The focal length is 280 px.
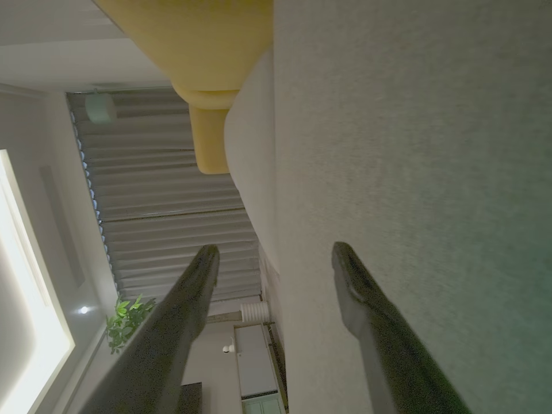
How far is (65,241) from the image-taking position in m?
3.26

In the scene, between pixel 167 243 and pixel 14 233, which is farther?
pixel 167 243

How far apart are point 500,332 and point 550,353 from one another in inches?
0.62

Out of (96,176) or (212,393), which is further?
(96,176)

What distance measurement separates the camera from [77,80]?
8.433ft

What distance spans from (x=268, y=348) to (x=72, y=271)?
256.0 cm

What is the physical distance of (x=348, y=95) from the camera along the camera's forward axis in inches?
7.15

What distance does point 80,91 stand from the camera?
3233mm

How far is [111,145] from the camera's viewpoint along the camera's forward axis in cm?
344.8

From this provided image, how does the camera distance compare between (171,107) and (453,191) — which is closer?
(453,191)

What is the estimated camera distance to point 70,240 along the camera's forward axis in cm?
337.4

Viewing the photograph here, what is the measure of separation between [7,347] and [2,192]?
1.36 m

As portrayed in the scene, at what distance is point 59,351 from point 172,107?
120.13 inches

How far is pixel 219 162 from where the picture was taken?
2.86m

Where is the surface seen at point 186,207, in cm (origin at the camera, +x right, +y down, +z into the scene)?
(-120.8, 0.8, 381.6)

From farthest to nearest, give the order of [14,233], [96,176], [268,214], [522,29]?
[96,176], [14,233], [268,214], [522,29]

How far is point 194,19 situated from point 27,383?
346.5 cm

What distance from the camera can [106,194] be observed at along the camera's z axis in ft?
11.71

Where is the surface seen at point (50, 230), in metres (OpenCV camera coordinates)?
(-2.505, 0.261, 3.040)

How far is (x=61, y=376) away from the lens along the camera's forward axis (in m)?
2.74

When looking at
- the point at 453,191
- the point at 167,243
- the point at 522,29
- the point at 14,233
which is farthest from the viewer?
the point at 167,243

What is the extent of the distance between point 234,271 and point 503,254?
13.976 ft
